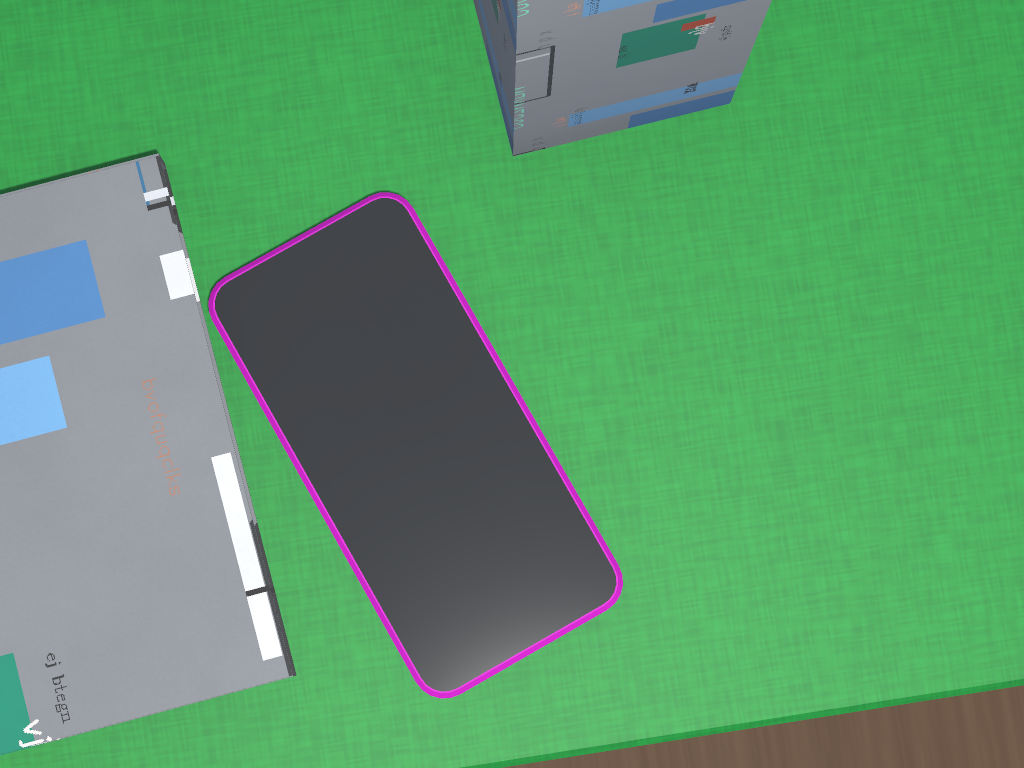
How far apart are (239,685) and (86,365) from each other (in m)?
0.104

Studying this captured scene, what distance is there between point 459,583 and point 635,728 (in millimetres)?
68

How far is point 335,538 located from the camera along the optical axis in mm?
742

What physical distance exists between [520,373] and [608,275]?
0.040 meters

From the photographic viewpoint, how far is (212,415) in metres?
0.737

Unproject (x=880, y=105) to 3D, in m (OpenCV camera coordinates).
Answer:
(0.112, -0.085, 0.765)

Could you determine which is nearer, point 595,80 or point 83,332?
point 595,80

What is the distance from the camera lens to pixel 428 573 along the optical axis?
2.425 ft

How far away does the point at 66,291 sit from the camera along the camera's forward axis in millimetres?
741

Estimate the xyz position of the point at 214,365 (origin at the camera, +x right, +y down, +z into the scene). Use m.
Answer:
(-0.089, -0.006, 0.753)

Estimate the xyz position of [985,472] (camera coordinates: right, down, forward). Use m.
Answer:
(0.142, 0.027, 0.752)

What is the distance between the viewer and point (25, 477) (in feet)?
2.410

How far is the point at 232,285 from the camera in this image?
2.457ft

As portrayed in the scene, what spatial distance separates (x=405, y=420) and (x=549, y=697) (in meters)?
0.093

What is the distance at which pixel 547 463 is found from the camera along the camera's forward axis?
29.26 inches

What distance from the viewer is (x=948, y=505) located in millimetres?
751

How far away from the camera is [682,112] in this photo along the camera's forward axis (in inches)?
29.90

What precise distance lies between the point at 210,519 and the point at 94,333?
0.213ft

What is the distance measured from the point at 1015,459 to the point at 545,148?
0.170 m
